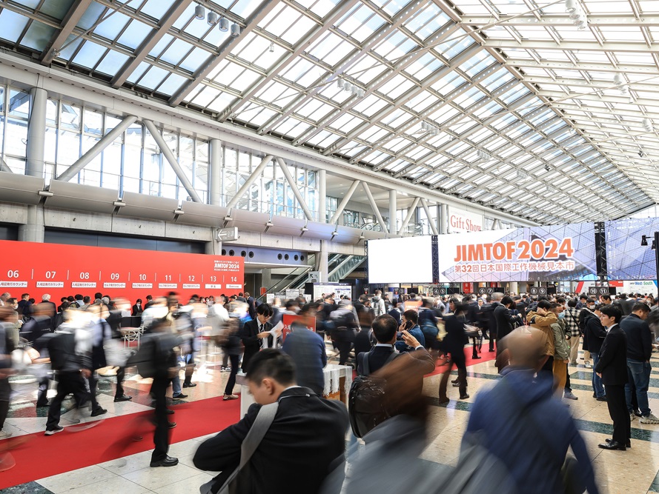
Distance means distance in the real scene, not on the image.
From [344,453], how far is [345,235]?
2462 centimetres

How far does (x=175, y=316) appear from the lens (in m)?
7.17

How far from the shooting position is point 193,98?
763 inches

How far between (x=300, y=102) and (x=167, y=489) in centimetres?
1843

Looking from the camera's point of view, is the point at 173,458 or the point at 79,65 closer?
the point at 173,458

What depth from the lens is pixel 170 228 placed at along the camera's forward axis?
19.4 meters

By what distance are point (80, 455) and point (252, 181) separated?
18.6 m

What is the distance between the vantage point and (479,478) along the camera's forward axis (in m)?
1.51

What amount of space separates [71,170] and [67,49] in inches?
163

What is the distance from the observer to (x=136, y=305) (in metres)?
14.9

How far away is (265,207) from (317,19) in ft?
33.8

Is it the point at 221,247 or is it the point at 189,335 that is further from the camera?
the point at 221,247

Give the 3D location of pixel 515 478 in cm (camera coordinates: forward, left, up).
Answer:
(152, -64, -80)

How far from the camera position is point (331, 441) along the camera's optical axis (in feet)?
6.13

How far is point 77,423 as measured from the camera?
571 centimetres

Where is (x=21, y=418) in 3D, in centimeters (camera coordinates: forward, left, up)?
(600, 415, -231)

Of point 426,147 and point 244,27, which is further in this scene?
point 426,147

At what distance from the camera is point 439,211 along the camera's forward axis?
34.8 meters

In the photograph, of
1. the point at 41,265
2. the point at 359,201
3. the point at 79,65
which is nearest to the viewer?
the point at 41,265

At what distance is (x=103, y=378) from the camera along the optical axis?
879cm

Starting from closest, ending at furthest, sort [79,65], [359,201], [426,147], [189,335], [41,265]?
[189,335] → [41,265] → [79,65] → [426,147] → [359,201]

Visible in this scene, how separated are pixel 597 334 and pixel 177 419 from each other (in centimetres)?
604

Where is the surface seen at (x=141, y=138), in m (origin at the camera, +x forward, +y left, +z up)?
(19.08, 8.03, 4.64)
